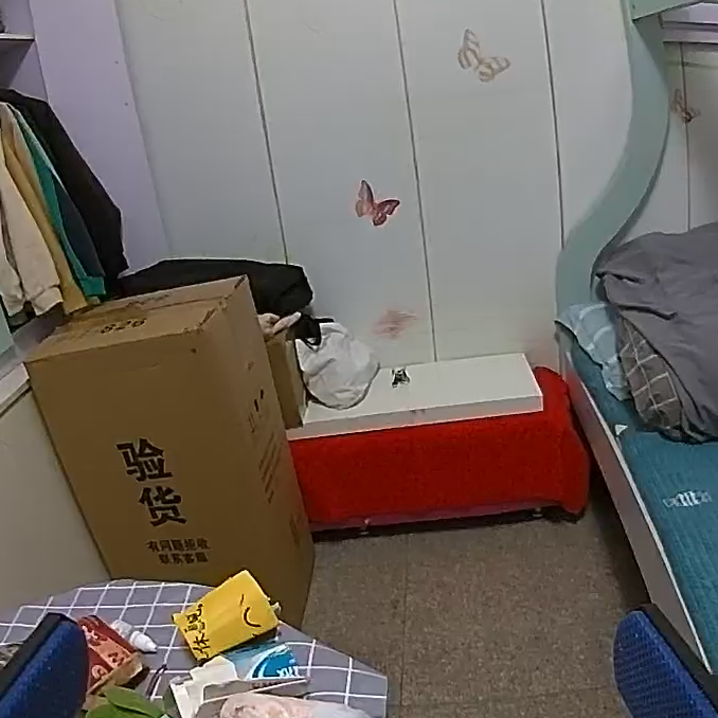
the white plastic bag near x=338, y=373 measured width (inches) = 9.3
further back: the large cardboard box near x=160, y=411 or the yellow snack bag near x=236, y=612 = large cardboard box
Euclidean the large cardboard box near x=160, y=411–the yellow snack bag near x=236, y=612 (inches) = 30.2
